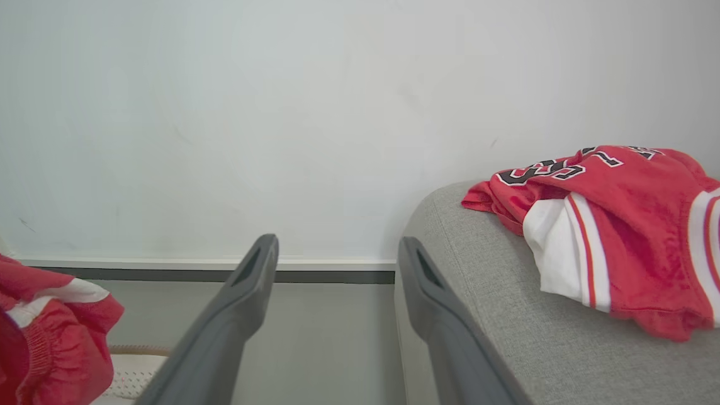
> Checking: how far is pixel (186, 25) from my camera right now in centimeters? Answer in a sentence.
Pixel (186, 25) sits 48.2cm from the camera.
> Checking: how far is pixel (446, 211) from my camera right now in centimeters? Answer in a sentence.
Pixel (446, 211) sits 41.0cm from the camera.
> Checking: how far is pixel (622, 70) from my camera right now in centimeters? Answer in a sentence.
Pixel (622, 70) sits 51.9cm from the camera.
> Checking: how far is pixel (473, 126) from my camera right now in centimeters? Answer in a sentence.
Pixel (473, 126) sits 56.5cm from the camera.
